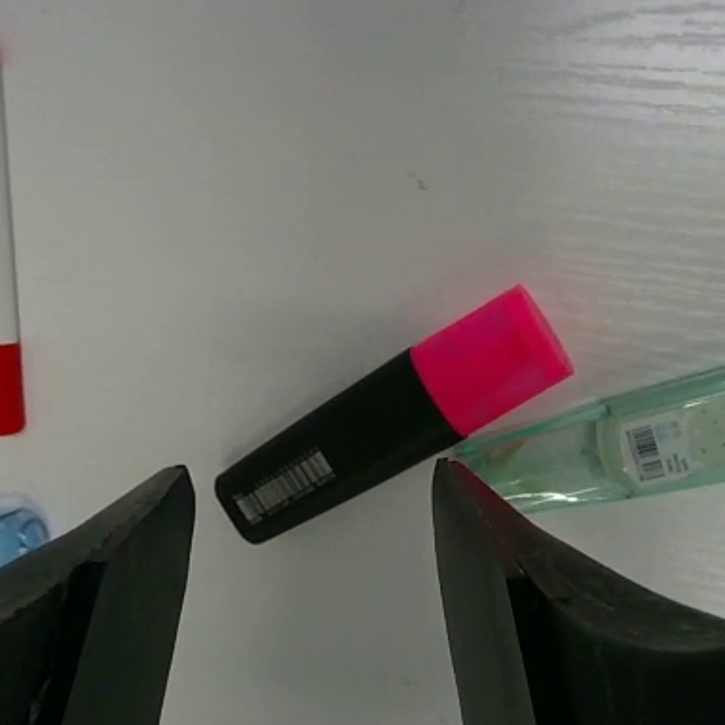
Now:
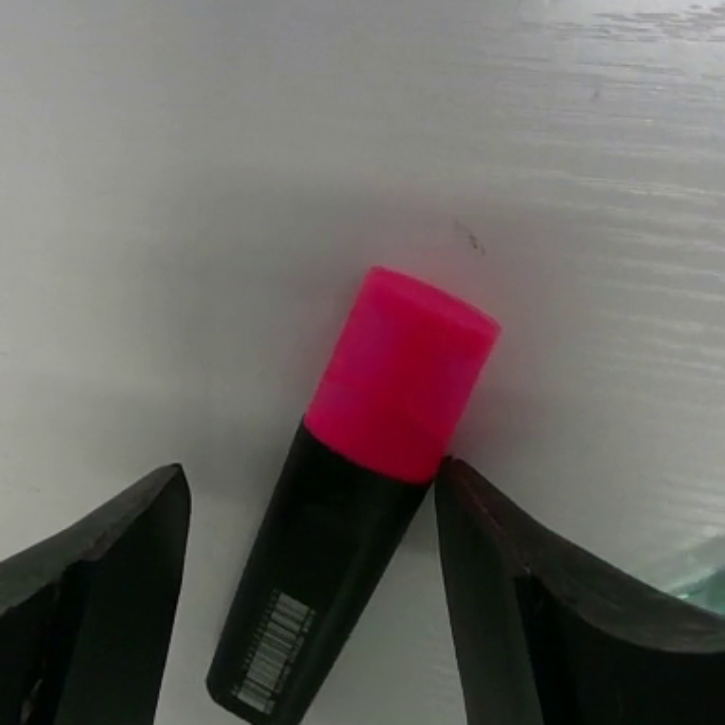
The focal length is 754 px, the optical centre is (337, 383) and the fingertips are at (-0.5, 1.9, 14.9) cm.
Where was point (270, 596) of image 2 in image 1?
[309, 449]
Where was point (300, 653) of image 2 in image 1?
[305, 496]
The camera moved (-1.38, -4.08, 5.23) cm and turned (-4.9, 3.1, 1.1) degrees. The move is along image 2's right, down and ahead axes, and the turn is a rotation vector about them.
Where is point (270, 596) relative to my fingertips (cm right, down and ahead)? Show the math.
Same point in image 1: (309, 449)
Lens distortion: small
With the camera's turn undone = (309, 449) rotated by (4.9, -3.1, -1.1) degrees = (269, 385)
Shift in y = 385 - 596 = -211 px
Pixels from centre = 385 - 383 = 2 px
Depth = (focal length * move down - pixels from centre * move ahead) / shift = (754 * (-4.08) - 2 * 5.23) / (-211) = (-3076.32 - 10.46) / (-211) = -3086.78 / (-211) = 14.6 cm
Right of the camera = (x - centre x) * depth / focal length = (270 - 337) * 14.6 / 754 = -1.3 cm
Down from the camera = (y - centre y) * depth / focal length = (596 - 383) * 14.6 / 754 = 4.1 cm
Offset = (right, down, depth) - fingertips = (-1.3, 4.1, 14.6) - (-0.5, 1.9, 14.9) = (-0.8, 2.2, -0.3) cm
Between the fingers? maybe
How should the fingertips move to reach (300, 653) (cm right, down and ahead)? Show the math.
Same point in image 1: (305, 496)
Lens distortion: small
With the camera's turn undone = (305, 496) rotated by (4.9, -3.1, -1.1) degrees = (266, 432)
Shift in y = 432 - 653 = -221 px
Pixels from centre = 432 - 383 = 49 px
Depth = (focal length * move down - pixels from centre * move ahead) / shift = (754 * (-4.08) - 49 * 5.23) / (-221) = (-3076.32 - 256.27) / (-221) = -3332.59 / (-221) = 15.1 cm
Right of the camera = (x - centre x) * depth / focal length = (300 - 337) * 15.1 / 754 = -0.7 cm
Down from the camera = (y - centre y) * depth / focal length = (653 - 383) * 15.1 / 754 = 5.4 cm
Offset = (right, down, depth) - fingertips = (-0.7, 5.4, 15.1) - (-0.5, 1.9, 14.9) = (-0.2, 3.5, 0.2) cm
Between the fingers? no
